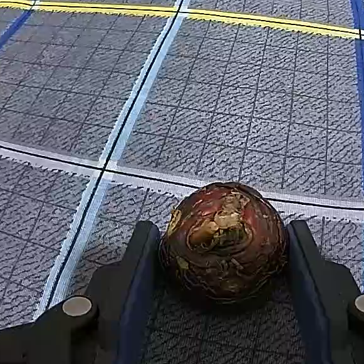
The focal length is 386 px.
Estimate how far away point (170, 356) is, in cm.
10.2
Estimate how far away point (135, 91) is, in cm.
17.3
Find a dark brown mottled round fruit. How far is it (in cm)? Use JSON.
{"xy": [222, 242], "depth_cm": 10.0}
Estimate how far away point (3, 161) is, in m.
0.150
